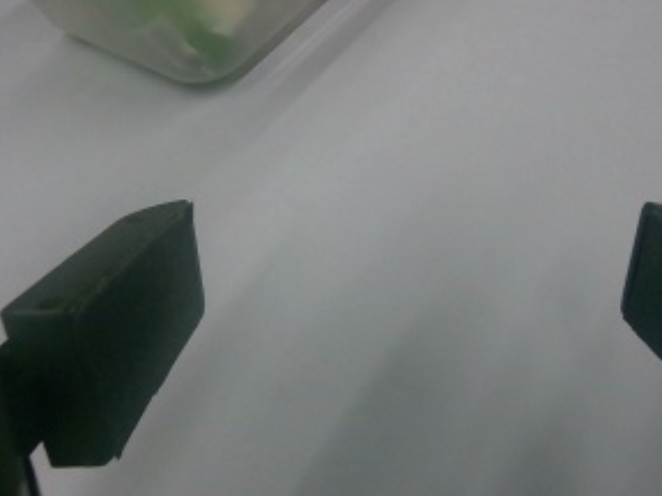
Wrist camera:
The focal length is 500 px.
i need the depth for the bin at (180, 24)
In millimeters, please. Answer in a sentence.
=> The camera sees the bin at (180, 24) at a depth of 190 mm.
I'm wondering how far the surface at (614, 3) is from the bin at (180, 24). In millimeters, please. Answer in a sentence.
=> The segment joining the bin at (180, 24) and the surface at (614, 3) has a length of 174 mm.
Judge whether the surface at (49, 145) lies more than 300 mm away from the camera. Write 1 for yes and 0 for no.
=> 0
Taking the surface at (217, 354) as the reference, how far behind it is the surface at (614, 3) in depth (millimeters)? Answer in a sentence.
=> The range offset of the surface at (614, 3) beyond the surface at (217, 354) is 45 mm.
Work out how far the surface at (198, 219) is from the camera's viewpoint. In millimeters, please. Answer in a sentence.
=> From where the picture was taken, the surface at (198, 219) is about 180 mm away.
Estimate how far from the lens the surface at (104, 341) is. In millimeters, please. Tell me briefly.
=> The camera depth at the surface at (104, 341) is 72 mm.
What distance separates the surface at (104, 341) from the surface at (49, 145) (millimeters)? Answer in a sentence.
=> The distance of the surface at (104, 341) from the surface at (49, 145) is about 185 mm.
